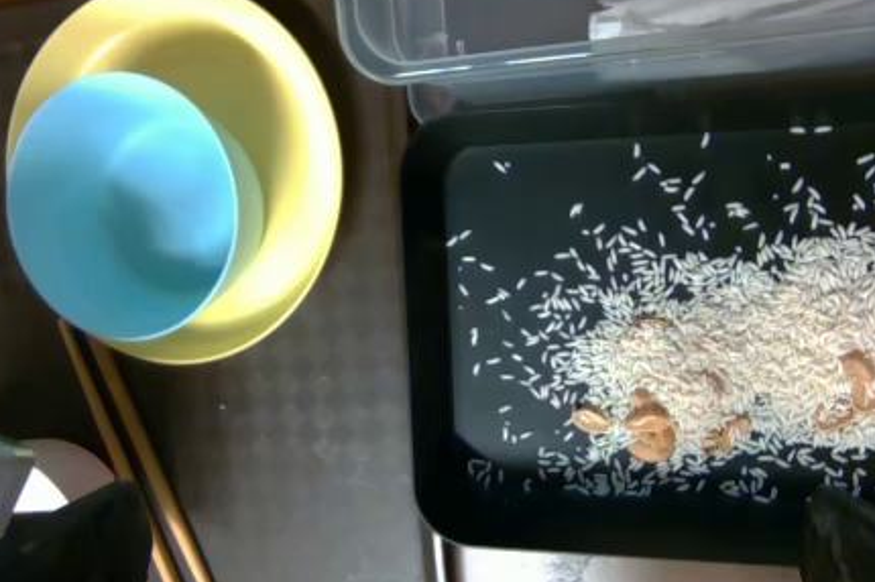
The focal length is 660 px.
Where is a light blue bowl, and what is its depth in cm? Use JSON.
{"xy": [121, 180], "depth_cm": 34.1}
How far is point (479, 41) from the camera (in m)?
0.299
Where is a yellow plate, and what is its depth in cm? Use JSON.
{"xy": [171, 29], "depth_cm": 32.4}
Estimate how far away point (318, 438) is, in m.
0.341
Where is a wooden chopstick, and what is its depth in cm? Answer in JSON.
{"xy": [171, 576], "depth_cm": 36.5}
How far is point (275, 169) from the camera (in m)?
0.327
